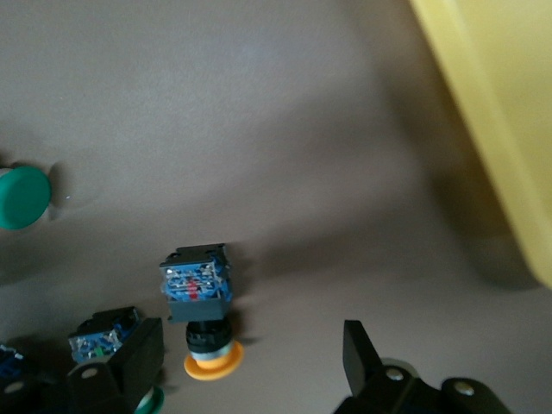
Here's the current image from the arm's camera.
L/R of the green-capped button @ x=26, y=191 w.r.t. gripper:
left
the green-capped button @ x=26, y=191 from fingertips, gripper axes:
left by 140 mm; up by 65 mm; forward by 44 mm
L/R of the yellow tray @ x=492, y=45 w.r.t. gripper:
right
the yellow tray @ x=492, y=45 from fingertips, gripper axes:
right by 122 mm; up by 143 mm; forward by 23 mm
